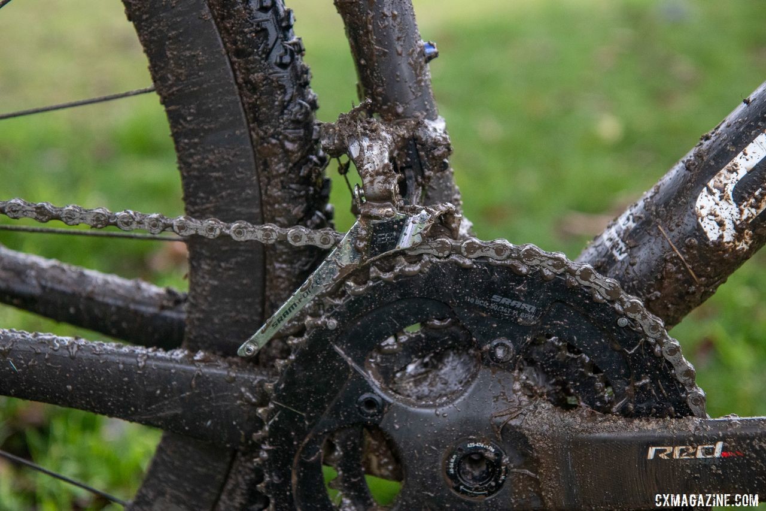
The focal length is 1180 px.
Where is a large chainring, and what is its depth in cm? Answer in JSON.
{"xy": [458, 377], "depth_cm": 55.0}
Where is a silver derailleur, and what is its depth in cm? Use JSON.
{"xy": [371, 205], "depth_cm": 51.8}
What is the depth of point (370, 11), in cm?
53.8
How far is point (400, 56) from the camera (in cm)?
54.7
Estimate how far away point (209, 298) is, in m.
0.590
